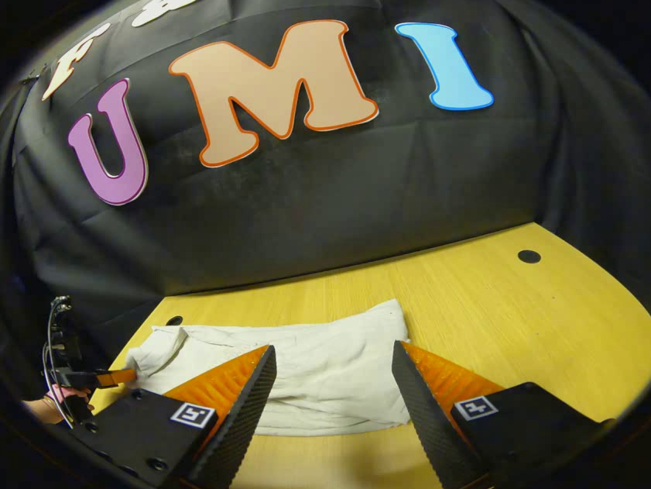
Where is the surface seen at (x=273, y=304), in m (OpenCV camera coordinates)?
(-0.125, 0.165, 0.570)

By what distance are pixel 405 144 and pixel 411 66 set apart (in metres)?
0.206

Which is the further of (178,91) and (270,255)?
(270,255)

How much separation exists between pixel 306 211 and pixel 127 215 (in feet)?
1.555

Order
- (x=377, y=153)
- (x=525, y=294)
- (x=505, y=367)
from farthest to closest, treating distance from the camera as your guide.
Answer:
1. (x=377, y=153)
2. (x=525, y=294)
3. (x=505, y=367)

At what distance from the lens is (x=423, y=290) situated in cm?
46.1

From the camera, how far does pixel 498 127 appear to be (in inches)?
15.86

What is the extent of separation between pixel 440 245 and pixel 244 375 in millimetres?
580

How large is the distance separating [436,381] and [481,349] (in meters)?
0.287

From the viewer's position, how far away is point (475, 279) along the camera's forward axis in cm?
43.1

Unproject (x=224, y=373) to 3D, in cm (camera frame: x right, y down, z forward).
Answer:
(-5.2, 7.5, 10.3)

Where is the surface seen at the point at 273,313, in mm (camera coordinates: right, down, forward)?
(-120, 181, 545)

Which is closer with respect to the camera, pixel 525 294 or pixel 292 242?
pixel 525 294

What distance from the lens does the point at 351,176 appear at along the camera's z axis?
48.3 cm

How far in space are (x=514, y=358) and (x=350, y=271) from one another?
0.431 metres

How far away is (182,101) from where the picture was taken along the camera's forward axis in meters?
0.364

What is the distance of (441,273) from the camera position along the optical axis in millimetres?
487

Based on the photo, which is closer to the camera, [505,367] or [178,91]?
[505,367]

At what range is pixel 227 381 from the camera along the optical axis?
0.316 feet

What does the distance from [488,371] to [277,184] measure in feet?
1.732

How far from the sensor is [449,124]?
1.370 ft

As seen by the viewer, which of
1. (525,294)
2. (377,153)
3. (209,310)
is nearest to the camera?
(525,294)

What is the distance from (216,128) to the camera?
407 millimetres
